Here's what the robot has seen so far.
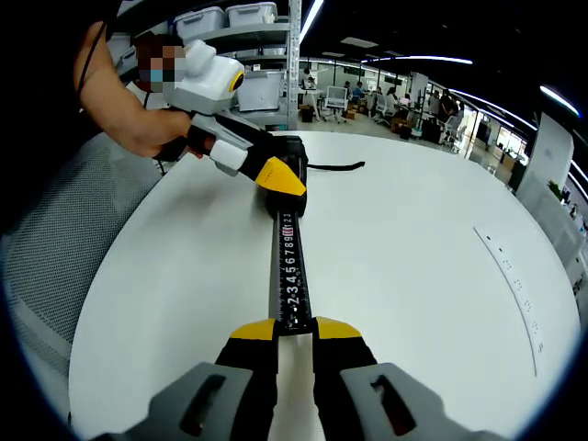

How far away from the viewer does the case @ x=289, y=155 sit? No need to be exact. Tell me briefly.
I'd say 20 cm.
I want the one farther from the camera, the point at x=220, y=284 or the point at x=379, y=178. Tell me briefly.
The point at x=379, y=178 is farther.
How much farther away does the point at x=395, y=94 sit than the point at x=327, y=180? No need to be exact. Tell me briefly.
Looks like 378 cm.
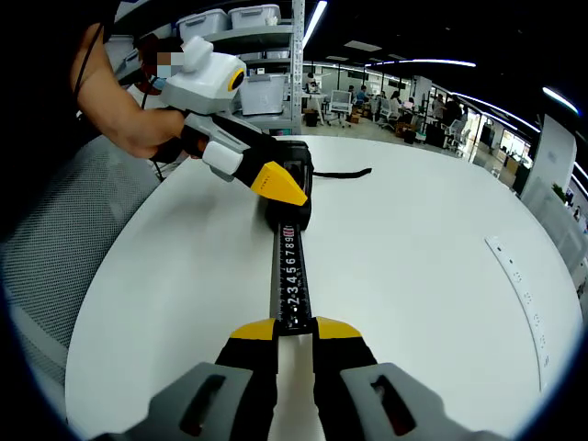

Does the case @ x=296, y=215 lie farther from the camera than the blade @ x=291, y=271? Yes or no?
yes
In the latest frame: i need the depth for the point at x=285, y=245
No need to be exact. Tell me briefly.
About 17 cm from the camera.
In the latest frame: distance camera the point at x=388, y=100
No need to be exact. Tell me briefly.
Estimated at 378 cm.
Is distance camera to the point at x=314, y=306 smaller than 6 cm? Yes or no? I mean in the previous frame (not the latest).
no
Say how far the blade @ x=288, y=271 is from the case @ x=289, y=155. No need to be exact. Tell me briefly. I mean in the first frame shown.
12 cm
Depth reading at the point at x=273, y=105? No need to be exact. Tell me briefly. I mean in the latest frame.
It's about 99 cm away.
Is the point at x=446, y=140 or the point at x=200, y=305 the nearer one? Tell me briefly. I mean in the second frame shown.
The nearer one is the point at x=200, y=305.
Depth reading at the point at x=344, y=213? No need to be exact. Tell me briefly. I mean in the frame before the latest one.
The point at x=344, y=213 sits about 24 cm away.
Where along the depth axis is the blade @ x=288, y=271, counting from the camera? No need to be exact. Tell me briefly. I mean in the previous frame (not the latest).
Roughly 15 cm from the viewpoint.
